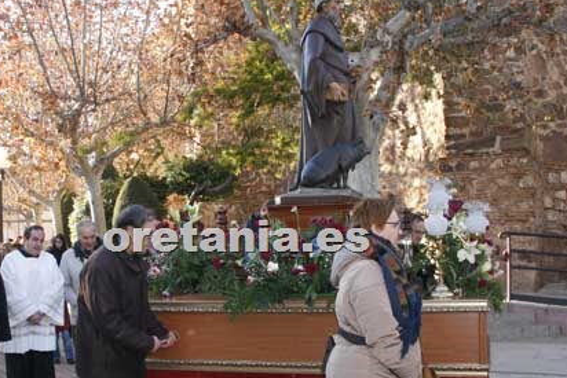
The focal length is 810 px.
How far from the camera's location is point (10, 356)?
7321 millimetres

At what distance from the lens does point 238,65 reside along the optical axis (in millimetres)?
16840

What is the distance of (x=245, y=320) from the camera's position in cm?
515

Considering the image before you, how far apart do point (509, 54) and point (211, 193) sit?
8.72 metres

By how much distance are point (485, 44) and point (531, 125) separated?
7.72 feet

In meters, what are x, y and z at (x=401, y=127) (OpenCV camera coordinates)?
(2.34, -1.22, 16.40)

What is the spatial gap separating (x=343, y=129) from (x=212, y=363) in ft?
8.92

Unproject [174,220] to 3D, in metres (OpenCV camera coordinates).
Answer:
(-0.93, 0.27, 6.85)

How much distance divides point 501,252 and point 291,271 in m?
1.56

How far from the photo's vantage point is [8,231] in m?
60.3

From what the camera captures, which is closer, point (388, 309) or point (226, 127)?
point (388, 309)

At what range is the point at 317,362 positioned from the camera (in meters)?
4.99

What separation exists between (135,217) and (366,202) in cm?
152

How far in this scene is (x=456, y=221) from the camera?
5.44 m

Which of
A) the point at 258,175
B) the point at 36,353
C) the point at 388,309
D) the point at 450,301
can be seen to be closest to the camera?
the point at 388,309

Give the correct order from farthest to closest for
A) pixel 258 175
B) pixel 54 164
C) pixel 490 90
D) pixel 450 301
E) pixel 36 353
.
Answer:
pixel 258 175 > pixel 54 164 > pixel 490 90 > pixel 36 353 > pixel 450 301

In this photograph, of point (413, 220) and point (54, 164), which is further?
point (54, 164)

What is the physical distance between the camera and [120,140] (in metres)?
17.0

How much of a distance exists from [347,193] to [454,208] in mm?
1453

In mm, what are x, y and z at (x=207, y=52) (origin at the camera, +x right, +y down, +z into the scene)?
(-1432, -2538, 15278)

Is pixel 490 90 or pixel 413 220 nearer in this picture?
pixel 413 220

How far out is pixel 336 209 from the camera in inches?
259

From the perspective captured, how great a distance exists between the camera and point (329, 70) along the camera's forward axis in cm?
689
